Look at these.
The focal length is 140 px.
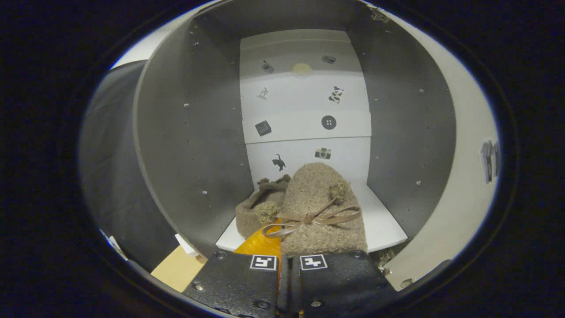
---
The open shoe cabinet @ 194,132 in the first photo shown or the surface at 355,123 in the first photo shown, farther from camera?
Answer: surface at 355,123 in the first photo shown
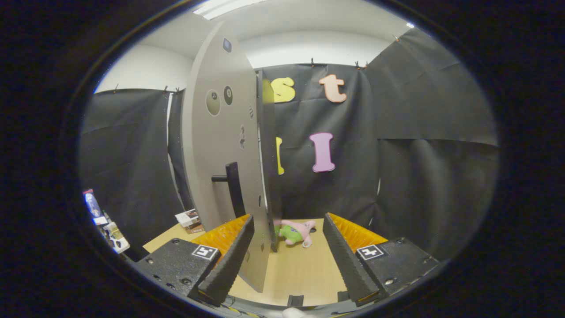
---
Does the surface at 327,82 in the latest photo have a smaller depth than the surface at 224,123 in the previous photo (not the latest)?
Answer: No
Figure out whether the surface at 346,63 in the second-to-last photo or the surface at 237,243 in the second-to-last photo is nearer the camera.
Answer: surface at 237,243 in the second-to-last photo
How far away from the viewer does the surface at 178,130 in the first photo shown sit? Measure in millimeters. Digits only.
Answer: 163
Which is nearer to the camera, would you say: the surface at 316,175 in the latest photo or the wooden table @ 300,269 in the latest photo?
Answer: wooden table @ 300,269 in the latest photo
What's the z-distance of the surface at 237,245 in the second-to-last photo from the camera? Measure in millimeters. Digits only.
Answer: 211
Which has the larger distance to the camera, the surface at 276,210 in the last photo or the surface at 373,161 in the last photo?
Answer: surface at 373,161 in the last photo
